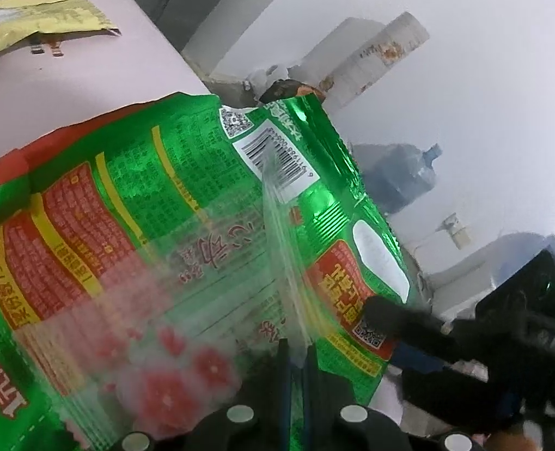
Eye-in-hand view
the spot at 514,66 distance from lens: 45 inches.
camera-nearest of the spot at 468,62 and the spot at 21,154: The spot at 21,154.
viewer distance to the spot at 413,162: 54 inches.
